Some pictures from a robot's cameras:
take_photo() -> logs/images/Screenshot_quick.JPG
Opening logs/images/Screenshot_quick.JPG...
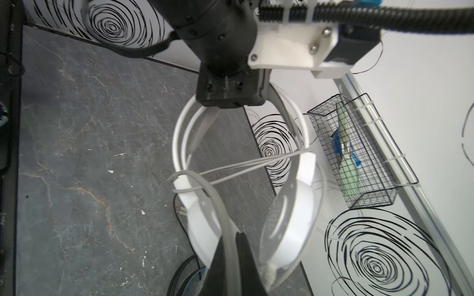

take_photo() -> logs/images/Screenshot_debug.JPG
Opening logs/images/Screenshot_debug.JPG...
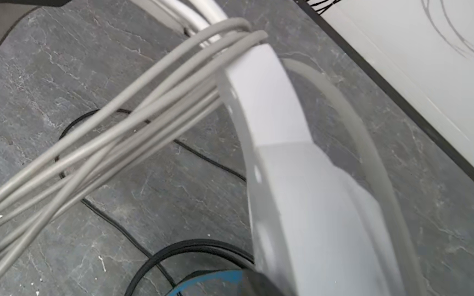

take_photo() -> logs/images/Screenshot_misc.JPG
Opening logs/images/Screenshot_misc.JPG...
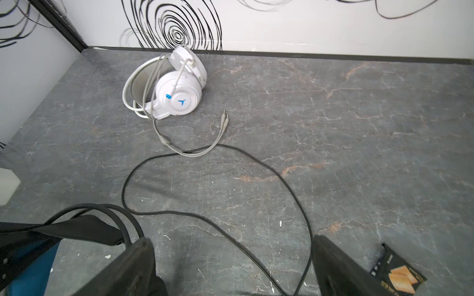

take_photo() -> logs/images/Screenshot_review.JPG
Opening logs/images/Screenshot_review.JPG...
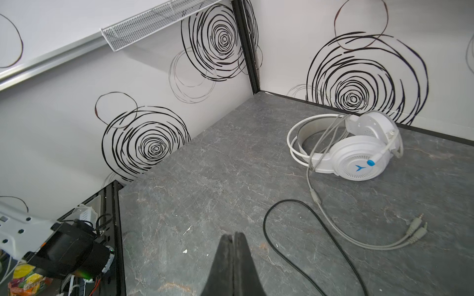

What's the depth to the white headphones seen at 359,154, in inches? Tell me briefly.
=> It's roughly 11.9 in from the lens.
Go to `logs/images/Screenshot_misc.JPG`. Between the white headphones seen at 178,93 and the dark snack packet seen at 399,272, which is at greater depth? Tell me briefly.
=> My answer is the white headphones.
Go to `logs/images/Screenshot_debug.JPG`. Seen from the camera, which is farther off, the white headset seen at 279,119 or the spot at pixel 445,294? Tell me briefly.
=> Looks like the spot at pixel 445,294.
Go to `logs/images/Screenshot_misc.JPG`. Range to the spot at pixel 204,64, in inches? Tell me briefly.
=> About 19.1 in from the camera.
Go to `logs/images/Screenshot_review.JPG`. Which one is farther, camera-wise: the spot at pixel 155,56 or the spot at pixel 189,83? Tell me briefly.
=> The more distant is the spot at pixel 189,83.
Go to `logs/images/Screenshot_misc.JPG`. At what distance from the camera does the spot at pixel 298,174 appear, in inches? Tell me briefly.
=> 12.8 in or so.
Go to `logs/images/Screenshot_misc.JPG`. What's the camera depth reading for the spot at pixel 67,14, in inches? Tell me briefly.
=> Approximately 22.4 in.
